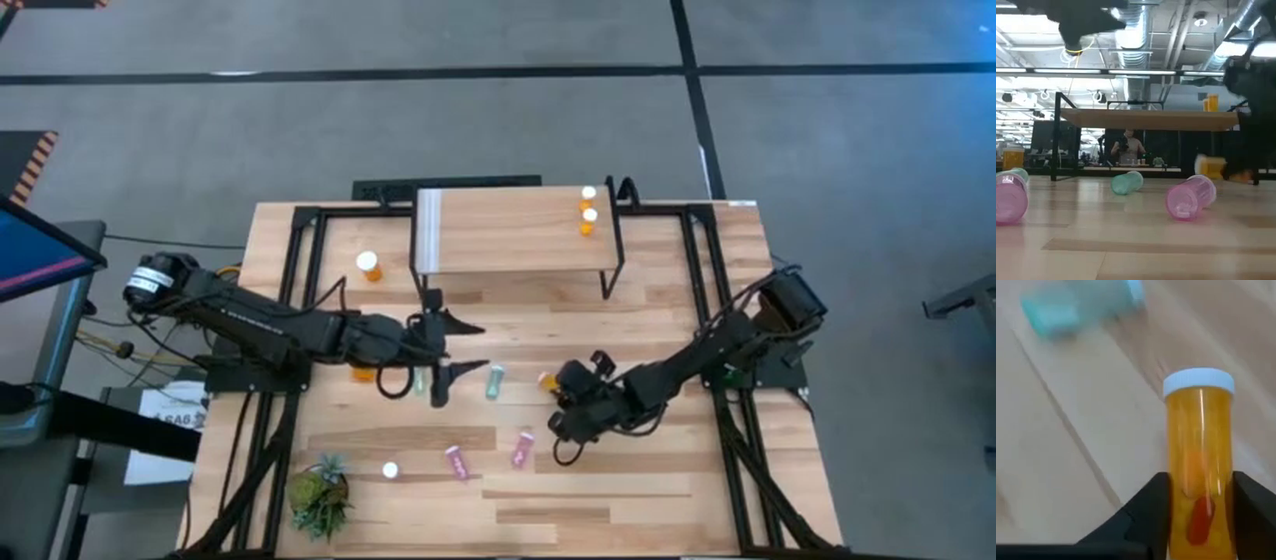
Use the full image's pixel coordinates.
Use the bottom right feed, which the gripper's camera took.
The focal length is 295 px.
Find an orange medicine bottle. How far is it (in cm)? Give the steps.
Location: (1201, 467)
Edges: (1168, 466), (1231, 465)
Span in pixels = √((1231 − 1168)² + (466 − 465)²) = 63 px
Actual span ≈ 2.1 cm
Depth = focal length × actual span ÷ span in pixels = 295 × 2.1 ÷ 63 = 9.8 cm
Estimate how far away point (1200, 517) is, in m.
0.089
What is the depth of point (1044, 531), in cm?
12.8
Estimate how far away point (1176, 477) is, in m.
0.095
